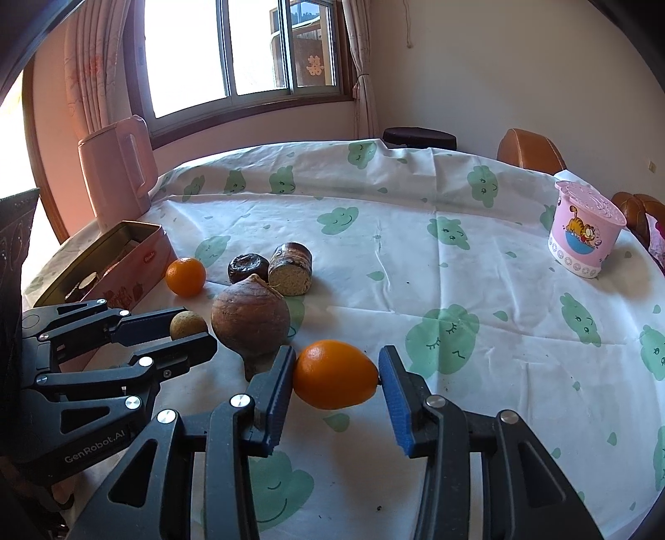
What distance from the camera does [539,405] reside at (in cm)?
11.0

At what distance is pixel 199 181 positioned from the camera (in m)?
0.396

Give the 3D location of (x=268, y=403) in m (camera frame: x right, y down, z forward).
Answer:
(-0.022, 0.039, 0.077)

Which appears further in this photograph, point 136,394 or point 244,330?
point 244,330

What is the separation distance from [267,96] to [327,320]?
5.709 feet

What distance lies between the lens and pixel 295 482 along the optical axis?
0.100 metres

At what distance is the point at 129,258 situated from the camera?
189mm

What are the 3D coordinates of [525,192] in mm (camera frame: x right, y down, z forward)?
(264, -130, 264)

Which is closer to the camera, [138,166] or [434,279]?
[434,279]

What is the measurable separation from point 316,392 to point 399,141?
6.616ft

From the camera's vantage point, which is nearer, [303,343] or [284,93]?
[303,343]

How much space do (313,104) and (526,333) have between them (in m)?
1.986

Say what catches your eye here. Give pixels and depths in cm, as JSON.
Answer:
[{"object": "orange", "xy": [336, 374], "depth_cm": 10.3}]

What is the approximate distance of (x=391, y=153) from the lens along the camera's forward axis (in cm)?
32.3

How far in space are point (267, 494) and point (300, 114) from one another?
6.347 ft

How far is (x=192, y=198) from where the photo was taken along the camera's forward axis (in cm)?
38.1

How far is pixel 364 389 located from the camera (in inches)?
4.12

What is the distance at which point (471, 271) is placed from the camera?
0.205 meters
